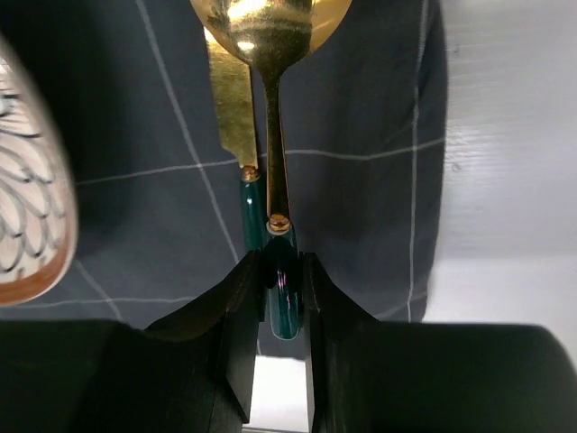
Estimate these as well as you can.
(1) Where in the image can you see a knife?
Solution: x=230, y=99
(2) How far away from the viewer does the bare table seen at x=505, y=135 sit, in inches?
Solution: 5.3 inches
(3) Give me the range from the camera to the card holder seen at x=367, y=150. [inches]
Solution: card holder not visible
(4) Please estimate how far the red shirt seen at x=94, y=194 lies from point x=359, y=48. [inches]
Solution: can't see any red shirt
